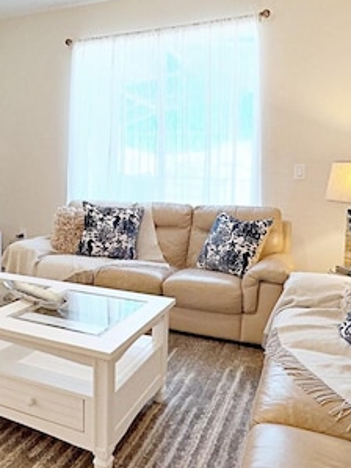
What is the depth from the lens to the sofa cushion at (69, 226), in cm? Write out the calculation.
Edge pixels: (73, 203), (63, 254)
Actual size parallel to the image plane: about 41.7 cm
Apparent size = sqrt((73 - 63)^2 + (254 - 203)^2) = 52 px
Focal length: about 410 px
Distance from the camera = focal length * actual size / apparent size = 410 * 41.7 / 52 = 328.8 cm
